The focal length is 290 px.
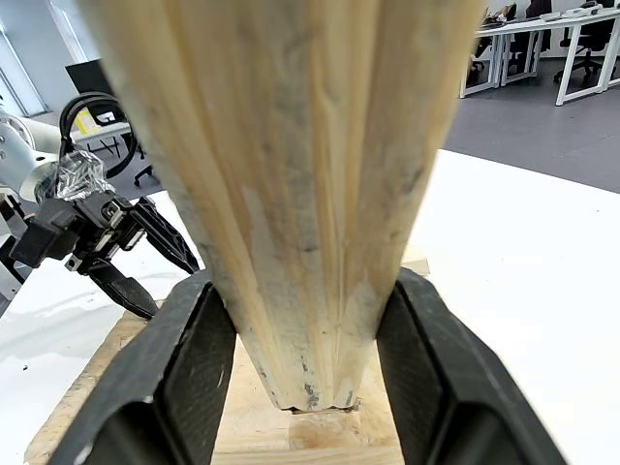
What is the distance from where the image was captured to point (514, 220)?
0.311m

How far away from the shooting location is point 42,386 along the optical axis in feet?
0.852

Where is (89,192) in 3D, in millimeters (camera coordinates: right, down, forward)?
(-186, -50, 251)

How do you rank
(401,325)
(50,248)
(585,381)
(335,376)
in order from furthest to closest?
(50,248), (585,381), (335,376), (401,325)

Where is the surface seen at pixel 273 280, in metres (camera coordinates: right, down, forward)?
(-0.007, 0.007, 0.065)

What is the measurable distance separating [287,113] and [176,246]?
0.836 ft

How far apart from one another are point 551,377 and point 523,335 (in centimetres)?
3.2

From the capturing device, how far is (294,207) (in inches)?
2.08

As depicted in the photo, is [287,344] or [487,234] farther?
[487,234]

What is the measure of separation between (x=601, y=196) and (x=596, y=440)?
0.282 m

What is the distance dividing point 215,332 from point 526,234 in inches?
12.70

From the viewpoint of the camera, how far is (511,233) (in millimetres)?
294

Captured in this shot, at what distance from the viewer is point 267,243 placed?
5.8 cm

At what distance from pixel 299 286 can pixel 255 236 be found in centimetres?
1.6

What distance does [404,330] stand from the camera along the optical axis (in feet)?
0.218

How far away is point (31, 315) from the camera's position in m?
0.359

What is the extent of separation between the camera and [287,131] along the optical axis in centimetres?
4.3

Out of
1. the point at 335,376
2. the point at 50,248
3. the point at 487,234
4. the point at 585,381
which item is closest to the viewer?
the point at 335,376

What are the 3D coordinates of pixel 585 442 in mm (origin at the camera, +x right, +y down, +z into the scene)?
(144, 99, 148)

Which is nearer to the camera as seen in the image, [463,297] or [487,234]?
[463,297]

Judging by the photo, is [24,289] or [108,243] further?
[24,289]

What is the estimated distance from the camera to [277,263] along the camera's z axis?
61 mm

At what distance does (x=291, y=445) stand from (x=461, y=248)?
0.765 ft
